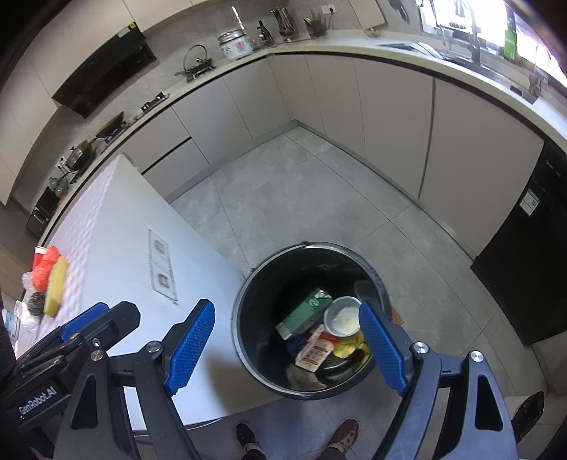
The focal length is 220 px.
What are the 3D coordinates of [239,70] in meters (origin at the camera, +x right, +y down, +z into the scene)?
(-0.334, -1.276, 1.198)

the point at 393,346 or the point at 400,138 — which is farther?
the point at 400,138

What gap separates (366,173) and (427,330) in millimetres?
986

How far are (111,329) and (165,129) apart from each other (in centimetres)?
170.1

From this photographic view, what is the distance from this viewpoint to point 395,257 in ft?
3.130

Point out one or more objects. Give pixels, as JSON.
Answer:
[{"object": "sponge", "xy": [55, 287]}]

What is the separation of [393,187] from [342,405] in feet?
3.898

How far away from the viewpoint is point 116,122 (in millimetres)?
1181

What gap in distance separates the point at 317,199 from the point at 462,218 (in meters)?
0.824

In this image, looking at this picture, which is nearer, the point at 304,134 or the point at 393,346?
the point at 393,346

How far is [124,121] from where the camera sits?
136.9cm

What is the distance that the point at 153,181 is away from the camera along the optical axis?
1.532 meters

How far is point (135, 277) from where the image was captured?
12.53 inches

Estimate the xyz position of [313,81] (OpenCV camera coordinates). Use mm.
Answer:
(179, -1017, 1069)

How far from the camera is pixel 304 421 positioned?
70.7 cm

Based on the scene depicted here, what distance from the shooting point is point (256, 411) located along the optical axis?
0.784 metres

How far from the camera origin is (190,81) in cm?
127.3
